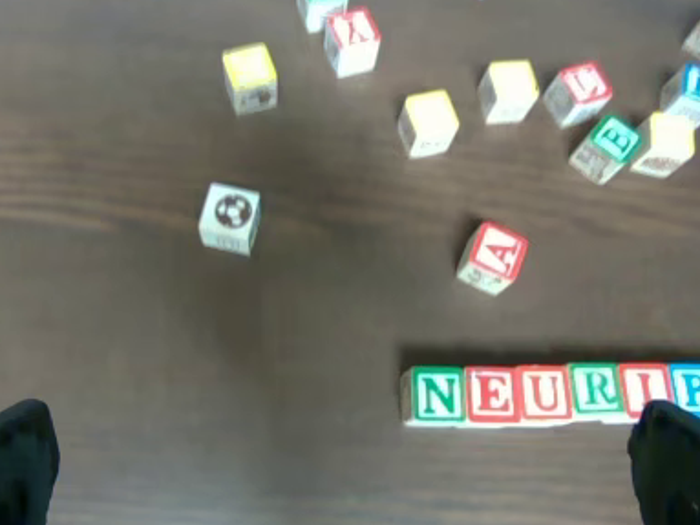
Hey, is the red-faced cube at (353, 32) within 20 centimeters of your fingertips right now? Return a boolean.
False
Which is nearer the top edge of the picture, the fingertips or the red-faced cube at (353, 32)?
The red-faced cube at (353, 32)
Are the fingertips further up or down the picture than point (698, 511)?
Up
